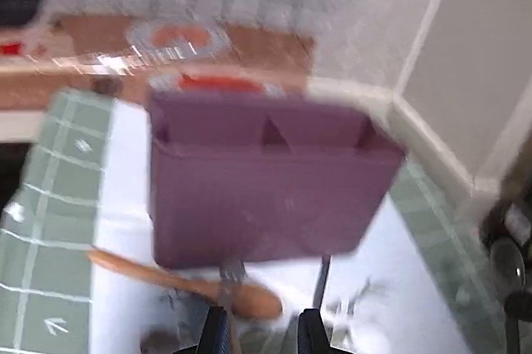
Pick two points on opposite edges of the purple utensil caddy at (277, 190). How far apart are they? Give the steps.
Physical size ~ 13.0 cm
Edges: (276, 96), (278, 261)
Apparent size = sqrt((278 - 276)**2 + (261 - 96)**2) = 165 px
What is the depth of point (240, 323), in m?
0.268
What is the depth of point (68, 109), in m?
0.366
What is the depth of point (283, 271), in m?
0.311
